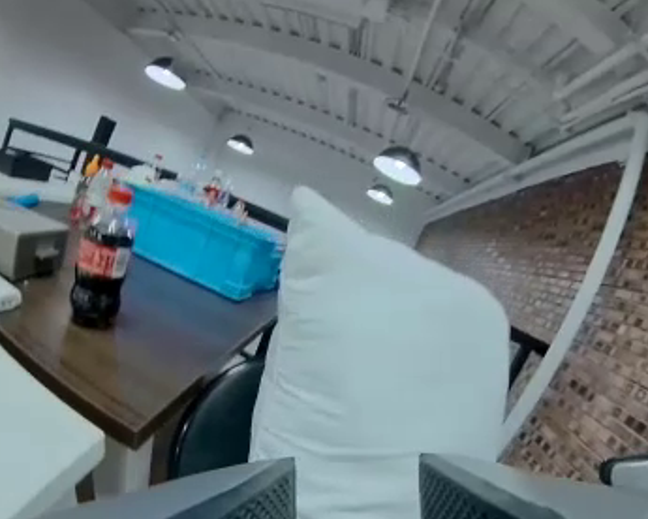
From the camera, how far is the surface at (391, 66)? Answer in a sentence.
The scene depth at the surface at (391, 66) is 2.92m.

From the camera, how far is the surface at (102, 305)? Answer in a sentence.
The scene depth at the surface at (102, 305) is 0.30m.

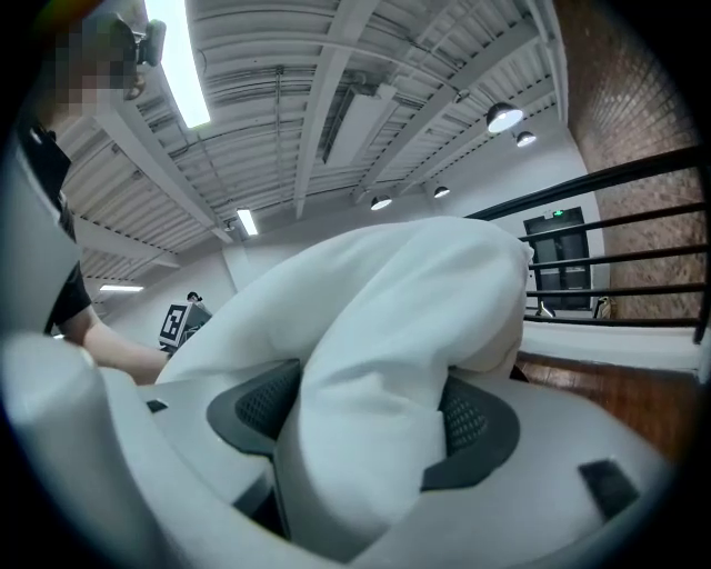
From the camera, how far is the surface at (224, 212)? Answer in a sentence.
The scene depth at the surface at (224, 212) is 2.89m.

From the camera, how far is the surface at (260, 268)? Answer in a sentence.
The scene depth at the surface at (260, 268) is 4.12m.

